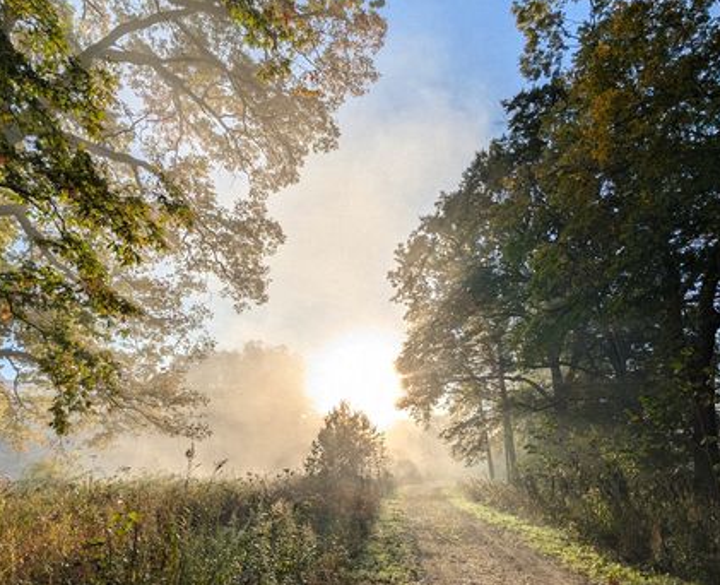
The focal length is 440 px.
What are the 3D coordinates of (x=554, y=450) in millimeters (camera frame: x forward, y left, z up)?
(19323, -8812, -7404)

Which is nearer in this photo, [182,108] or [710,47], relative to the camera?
[710,47]

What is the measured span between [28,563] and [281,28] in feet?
22.1

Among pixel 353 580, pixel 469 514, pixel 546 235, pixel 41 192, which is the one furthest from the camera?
pixel 469 514

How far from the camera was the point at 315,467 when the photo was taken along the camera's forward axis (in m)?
19.5

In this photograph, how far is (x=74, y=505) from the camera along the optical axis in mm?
7072

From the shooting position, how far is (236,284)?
14.1 meters

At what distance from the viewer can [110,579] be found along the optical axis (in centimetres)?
407

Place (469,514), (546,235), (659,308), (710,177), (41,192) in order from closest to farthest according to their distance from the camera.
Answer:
(41,192)
(710,177)
(659,308)
(546,235)
(469,514)

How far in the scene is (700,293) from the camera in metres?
11.1

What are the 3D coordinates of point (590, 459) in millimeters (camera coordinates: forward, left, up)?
(15543, -8409, -6273)

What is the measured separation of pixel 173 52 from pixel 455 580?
1488 cm

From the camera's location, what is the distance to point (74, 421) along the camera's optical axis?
16524 mm

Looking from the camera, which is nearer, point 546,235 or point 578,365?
point 546,235

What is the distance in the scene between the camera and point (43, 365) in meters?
4.67

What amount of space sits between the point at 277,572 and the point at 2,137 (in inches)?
249

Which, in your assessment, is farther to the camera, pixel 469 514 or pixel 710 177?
pixel 469 514

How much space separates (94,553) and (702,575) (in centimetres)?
960

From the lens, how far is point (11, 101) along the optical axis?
4.38m

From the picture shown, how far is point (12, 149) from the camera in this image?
4.30 m

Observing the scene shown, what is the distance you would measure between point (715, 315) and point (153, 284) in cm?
1676

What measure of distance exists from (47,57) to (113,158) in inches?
347

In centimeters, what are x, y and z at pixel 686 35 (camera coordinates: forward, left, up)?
(905, -587, 444)
